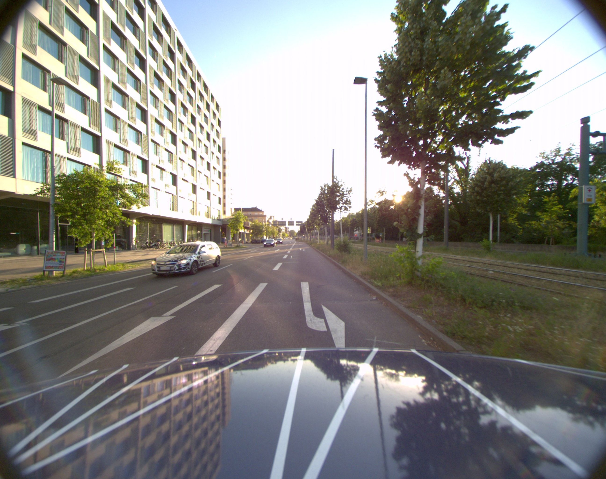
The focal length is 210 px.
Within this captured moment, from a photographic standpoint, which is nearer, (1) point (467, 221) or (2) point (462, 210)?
(2) point (462, 210)

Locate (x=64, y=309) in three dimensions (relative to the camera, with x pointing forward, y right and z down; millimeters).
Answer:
(5577, -6286, 1761)

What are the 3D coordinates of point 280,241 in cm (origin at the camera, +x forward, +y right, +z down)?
(5598, -627, -13)

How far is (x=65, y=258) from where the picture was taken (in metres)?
9.35

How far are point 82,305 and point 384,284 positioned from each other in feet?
28.1

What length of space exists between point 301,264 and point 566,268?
40.3 feet

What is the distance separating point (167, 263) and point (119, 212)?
6276mm

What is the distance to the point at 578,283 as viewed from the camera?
6745mm

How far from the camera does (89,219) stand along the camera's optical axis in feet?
33.1

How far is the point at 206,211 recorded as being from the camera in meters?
40.8

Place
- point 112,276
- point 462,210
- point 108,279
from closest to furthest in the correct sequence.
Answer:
point 108,279, point 112,276, point 462,210

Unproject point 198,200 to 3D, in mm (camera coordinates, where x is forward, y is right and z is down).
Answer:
(36548, -18096, -7098)

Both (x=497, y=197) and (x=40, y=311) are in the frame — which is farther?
(x=497, y=197)

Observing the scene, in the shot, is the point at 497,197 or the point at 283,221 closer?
the point at 497,197

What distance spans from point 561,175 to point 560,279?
60360 millimetres

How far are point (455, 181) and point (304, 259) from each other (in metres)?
34.8

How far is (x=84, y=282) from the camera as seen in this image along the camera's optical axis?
9328 millimetres

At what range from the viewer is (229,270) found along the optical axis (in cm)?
1171

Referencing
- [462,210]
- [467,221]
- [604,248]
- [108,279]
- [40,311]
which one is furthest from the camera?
[467,221]

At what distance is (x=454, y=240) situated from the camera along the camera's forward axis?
120ft

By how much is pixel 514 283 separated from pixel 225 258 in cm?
1751

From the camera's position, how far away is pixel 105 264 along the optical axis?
45.1ft

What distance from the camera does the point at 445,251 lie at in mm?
18281
